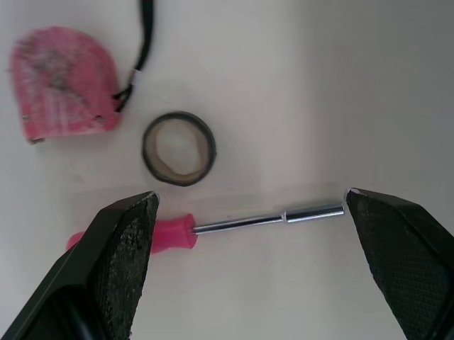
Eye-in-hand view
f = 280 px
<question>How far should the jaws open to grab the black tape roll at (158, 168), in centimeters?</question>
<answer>Best guess: 4.1 cm.</answer>
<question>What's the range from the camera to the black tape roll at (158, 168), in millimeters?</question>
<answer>About 155 mm.</answer>
